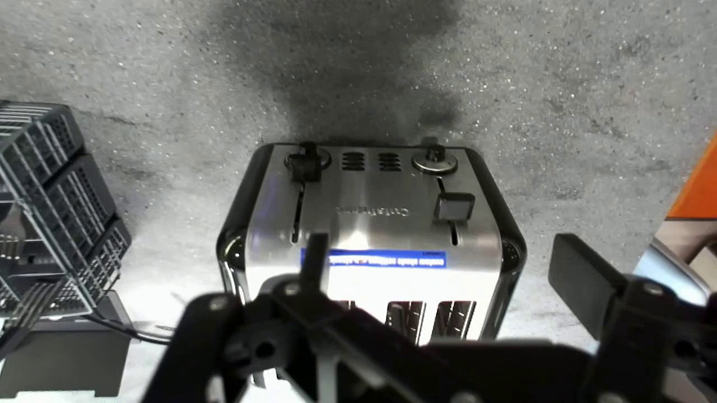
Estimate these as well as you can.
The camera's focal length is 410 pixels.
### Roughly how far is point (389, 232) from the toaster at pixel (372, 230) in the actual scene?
approximately 15 millimeters

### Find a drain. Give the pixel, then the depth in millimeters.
not visible

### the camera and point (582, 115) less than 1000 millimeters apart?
yes

